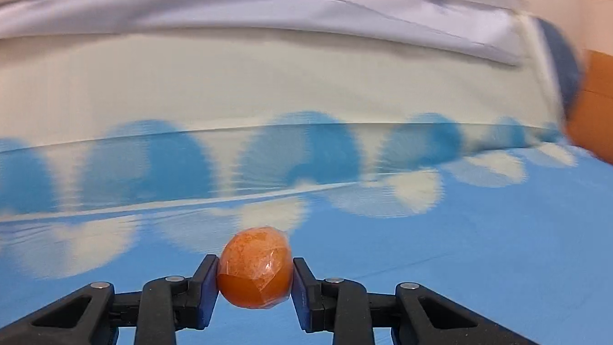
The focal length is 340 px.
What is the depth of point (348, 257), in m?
0.47
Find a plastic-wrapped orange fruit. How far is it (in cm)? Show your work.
Location: (254, 266)
Endpoints: (218, 267), (292, 267)
Size in the image = 292 - 218 = 74 px
Actual size: about 2.9 cm
Distance = focal length * actual size / size in the image = 340 * 2.9 / 74 = 13.3 cm
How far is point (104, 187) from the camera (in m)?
0.59
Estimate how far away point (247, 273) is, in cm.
12.4
